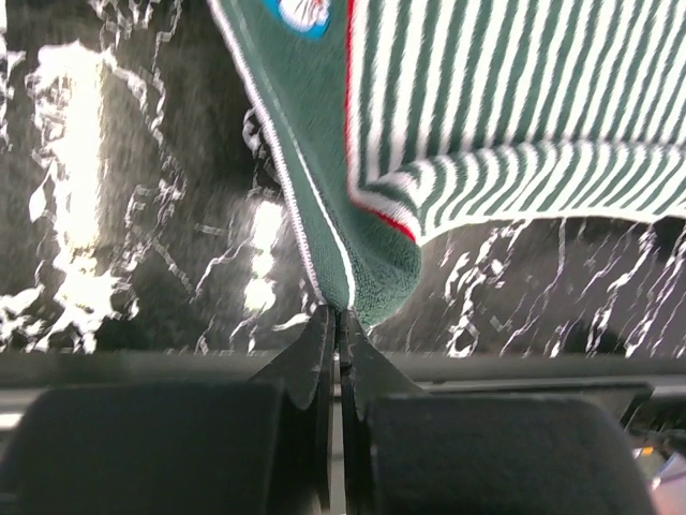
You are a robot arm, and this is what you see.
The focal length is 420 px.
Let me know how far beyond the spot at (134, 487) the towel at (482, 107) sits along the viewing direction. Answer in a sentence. Seen from the camera, the towel at (482, 107) lies further off than the spot at (134, 487) by about 223 millimeters.
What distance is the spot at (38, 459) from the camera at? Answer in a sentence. The spot at (38, 459) is at a depth of 30 millimeters.
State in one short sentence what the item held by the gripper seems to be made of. It seems to be made of soft terry fabric.
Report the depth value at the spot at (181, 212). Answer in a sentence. The distance from the camera to the spot at (181, 212) comes out to 223 millimeters.
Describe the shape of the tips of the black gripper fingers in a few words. Narrow and tapered
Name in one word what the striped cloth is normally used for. Drying
